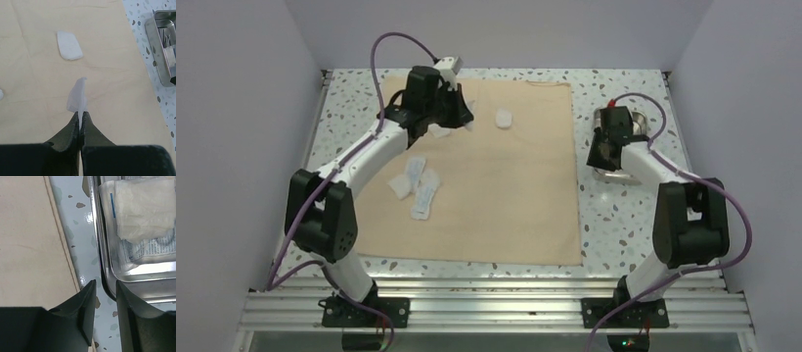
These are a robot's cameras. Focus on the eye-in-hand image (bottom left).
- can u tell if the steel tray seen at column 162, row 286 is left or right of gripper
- right
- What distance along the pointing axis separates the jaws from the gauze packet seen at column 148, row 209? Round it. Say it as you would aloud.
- six centimetres
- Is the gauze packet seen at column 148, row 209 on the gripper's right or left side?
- right
